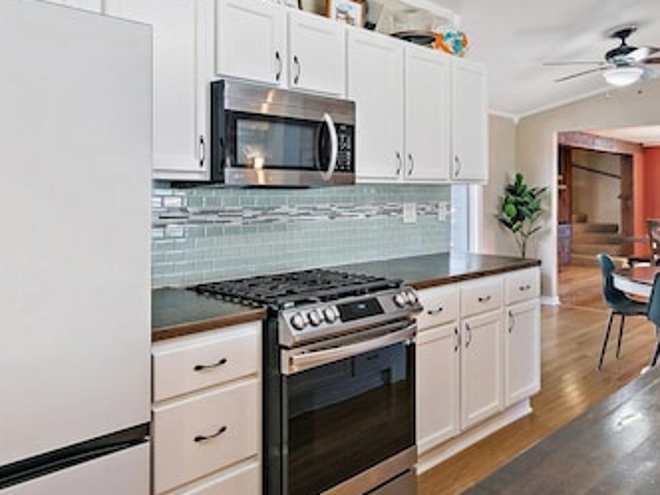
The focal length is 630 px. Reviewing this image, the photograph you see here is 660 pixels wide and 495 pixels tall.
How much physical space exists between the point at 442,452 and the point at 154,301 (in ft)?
5.60

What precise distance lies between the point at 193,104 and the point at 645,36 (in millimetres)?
4717

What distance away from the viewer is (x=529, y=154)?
756cm

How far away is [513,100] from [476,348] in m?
4.32

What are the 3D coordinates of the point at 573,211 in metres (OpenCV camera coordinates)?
(4.73, -0.75, 12.61)

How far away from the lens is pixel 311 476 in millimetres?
2291

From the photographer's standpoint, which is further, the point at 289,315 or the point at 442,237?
the point at 442,237

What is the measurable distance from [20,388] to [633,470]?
1271mm

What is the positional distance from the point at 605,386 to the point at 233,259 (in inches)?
116

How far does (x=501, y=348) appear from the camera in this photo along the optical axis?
11.6ft

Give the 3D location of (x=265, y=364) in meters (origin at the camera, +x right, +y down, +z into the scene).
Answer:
(-0.23, 0.40, 2.21)

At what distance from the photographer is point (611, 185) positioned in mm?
12680

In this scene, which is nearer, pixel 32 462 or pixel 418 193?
pixel 32 462

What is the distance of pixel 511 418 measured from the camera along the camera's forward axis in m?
3.80

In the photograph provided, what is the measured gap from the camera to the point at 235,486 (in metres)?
2.16

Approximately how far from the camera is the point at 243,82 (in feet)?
8.12

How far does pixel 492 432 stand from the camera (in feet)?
11.9

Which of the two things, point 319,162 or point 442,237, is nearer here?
point 319,162

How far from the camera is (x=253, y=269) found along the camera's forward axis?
2961 mm

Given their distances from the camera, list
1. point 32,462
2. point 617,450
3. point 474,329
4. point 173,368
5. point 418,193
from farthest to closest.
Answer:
point 418,193, point 474,329, point 173,368, point 32,462, point 617,450

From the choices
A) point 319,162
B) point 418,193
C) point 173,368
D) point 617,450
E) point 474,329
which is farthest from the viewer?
point 418,193

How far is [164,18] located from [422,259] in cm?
218

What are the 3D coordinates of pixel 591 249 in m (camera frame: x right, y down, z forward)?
(4.60, -0.02, 11.52)
